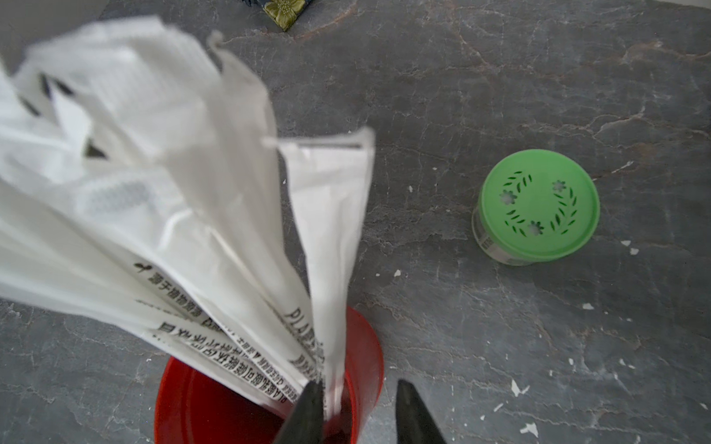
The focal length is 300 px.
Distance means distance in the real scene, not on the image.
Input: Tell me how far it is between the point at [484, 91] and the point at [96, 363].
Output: 42 centimetres
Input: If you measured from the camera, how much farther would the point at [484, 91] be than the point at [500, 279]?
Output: 4 centimetres
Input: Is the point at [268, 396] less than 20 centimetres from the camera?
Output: Yes
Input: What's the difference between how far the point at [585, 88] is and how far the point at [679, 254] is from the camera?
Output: 4 centimetres
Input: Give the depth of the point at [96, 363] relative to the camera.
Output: 27 centimetres
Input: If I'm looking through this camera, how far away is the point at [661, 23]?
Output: 24 centimetres
